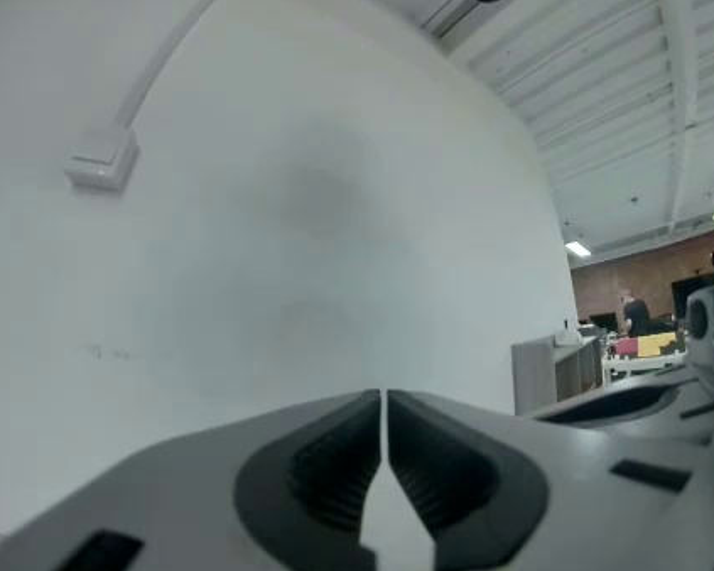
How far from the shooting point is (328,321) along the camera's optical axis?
42.1cm

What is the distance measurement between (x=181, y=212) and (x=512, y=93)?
6.471 feet

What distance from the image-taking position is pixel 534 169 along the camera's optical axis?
4.043 feet

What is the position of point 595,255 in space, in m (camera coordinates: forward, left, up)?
(4.012, -4.994, 0.561)

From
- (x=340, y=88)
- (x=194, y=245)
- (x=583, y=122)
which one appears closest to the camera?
(x=194, y=245)

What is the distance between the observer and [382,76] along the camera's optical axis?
625mm

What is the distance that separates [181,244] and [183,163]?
0.132 meters

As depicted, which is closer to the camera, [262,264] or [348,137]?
[262,264]

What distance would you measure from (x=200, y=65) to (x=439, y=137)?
2.227 ft

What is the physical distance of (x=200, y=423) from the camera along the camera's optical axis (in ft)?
0.979

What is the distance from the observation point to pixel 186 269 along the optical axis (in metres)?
0.325

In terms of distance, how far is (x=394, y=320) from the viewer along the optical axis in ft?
1.604

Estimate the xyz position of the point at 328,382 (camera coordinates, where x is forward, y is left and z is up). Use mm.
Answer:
(400, 48, -156)

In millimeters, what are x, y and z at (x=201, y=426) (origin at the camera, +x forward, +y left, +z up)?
(298, 210, -188)

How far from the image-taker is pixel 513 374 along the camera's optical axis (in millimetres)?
668

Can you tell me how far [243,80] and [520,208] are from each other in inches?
43.46

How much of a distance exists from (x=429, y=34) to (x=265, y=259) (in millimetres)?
1428

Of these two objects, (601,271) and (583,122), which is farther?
(601,271)

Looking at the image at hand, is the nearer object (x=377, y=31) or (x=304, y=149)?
(x=304, y=149)

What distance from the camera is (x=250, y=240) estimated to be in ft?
1.237

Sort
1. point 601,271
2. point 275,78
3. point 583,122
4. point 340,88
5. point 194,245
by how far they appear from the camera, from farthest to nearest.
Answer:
point 601,271 → point 583,122 → point 340,88 → point 275,78 → point 194,245

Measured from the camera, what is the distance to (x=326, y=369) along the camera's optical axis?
1.323ft

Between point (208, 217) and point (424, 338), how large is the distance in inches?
17.87
